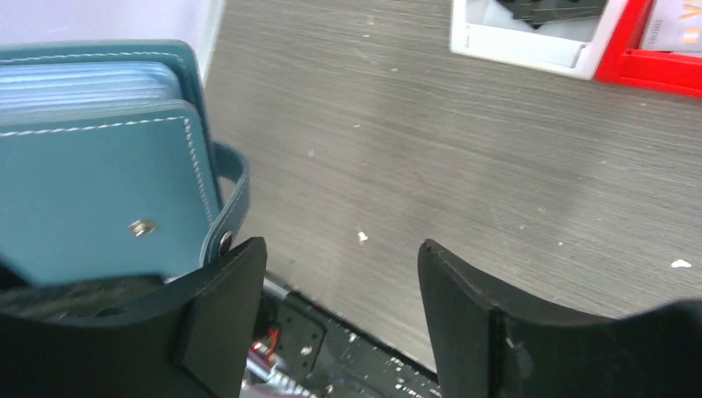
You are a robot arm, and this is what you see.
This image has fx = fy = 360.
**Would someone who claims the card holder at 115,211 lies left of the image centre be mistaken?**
no

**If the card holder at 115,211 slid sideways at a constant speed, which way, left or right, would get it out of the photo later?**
right

